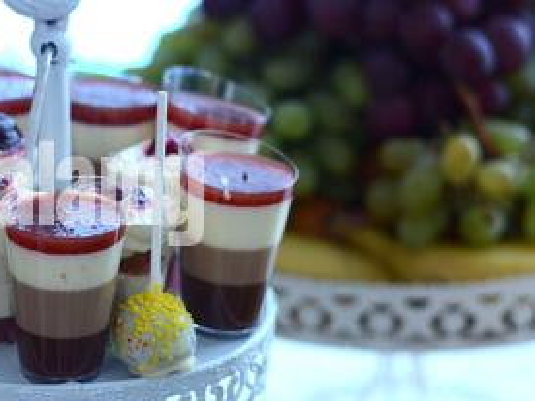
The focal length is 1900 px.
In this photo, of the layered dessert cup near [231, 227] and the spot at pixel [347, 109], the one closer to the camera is the layered dessert cup near [231, 227].
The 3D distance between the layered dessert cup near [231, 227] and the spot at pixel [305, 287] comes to one hundred seventy-eight millimetres.
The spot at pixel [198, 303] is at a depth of eight hundred twenty-nine millimetres.
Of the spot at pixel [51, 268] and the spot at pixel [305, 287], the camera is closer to the spot at pixel [51, 268].
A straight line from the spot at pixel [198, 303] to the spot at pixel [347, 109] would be two hundred thirty-six millimetres long.
